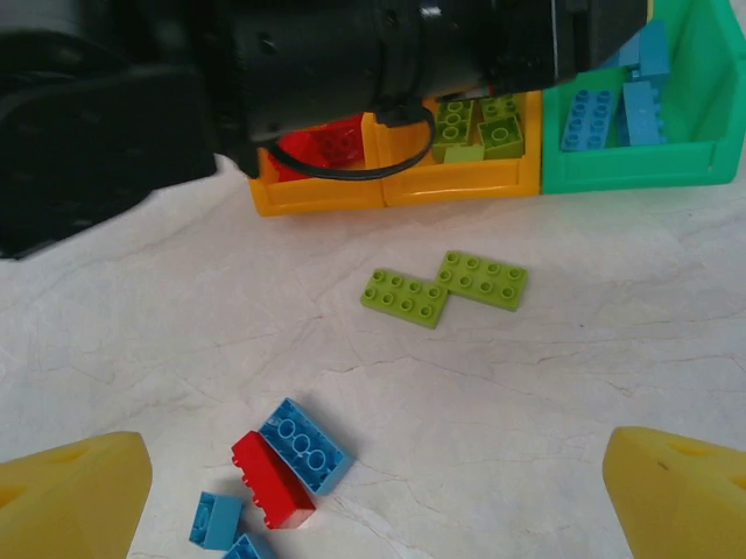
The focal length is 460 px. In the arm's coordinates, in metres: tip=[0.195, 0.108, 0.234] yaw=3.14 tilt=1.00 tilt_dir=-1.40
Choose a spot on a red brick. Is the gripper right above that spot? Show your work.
Red brick: at (272, 480)
Spot straight below the gripper: (474, 511)
Error right in the picture ~ -0.125 m
Error up in the picture ~ 0.020 m
Picture right, in the arm's axes = (cos(yaw), sin(yaw)) = (cos(3.14), sin(3.14)) = (-1.000, 0.002)
Picture up, in the arm's axes = (-sin(yaw), cos(yaw)) = (-0.002, -1.000)
Move = error right * picture right + error up * picture up = -0.125 * (-1.000, 0.002) + 0.020 * (-0.002, -1.000) = (0.125, -0.020) m
New position = tip + move = (0.195, 0.108) + (0.125, -0.020) = (0.320, 0.088) m
Distance to move = sqrt(0.125**2 + (-0.020)**2) = 0.127 m
Lined up (within 0.02 m)? 0.127 >= 0.02, so no
